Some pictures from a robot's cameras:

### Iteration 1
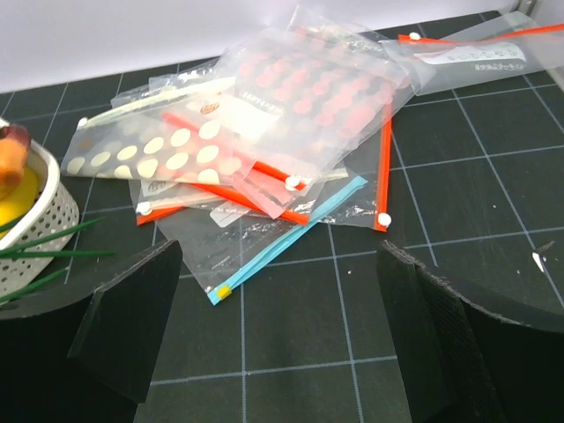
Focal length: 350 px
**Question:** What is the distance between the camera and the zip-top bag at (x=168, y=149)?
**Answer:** 0.450 meters

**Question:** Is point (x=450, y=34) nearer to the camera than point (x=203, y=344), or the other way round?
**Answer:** point (x=203, y=344)

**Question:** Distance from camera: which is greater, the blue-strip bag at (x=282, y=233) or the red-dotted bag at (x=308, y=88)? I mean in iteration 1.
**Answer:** the red-dotted bag

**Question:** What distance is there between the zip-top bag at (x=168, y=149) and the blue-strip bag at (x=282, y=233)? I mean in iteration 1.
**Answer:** 0.189 meters


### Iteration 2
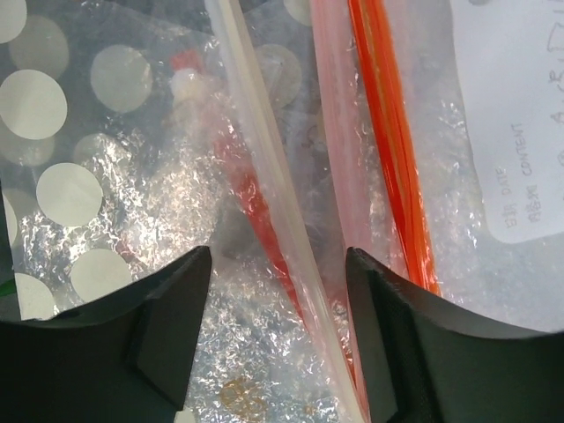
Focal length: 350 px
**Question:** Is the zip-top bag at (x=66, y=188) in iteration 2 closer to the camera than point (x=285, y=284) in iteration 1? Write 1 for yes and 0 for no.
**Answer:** 1


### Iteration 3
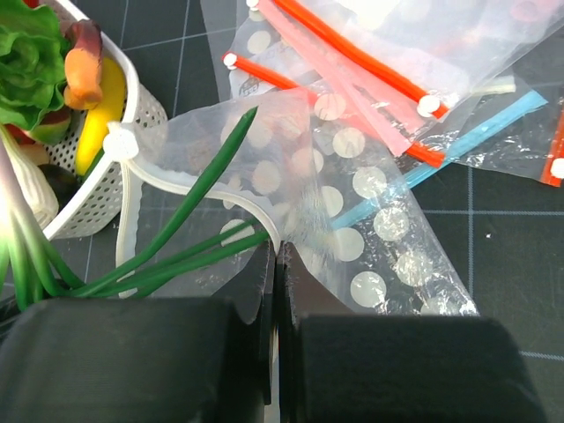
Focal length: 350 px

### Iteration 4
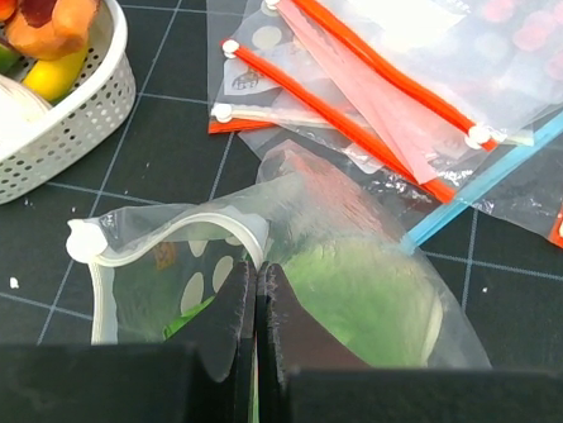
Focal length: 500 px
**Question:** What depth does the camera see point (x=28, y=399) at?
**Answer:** 0.032 meters

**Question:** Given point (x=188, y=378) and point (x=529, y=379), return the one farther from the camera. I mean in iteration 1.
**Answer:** point (x=188, y=378)

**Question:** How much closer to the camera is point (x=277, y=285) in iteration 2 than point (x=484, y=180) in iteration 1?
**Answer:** 0.234 meters

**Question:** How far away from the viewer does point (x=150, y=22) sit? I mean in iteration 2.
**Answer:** 0.153 meters

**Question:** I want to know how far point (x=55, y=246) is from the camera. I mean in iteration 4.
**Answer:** 0.424 meters

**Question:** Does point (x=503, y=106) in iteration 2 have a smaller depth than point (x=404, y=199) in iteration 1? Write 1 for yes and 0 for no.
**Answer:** 1

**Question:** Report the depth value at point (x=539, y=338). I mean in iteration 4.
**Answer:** 0.343 meters

